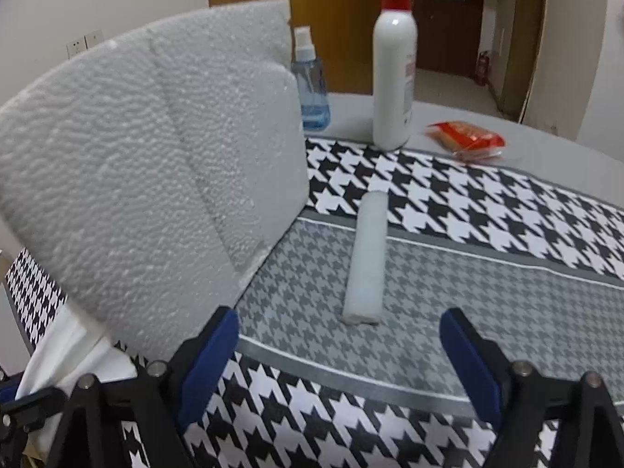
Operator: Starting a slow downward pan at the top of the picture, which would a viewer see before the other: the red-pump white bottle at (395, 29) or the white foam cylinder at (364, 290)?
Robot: The red-pump white bottle.
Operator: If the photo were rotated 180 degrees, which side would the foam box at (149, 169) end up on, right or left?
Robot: Right.
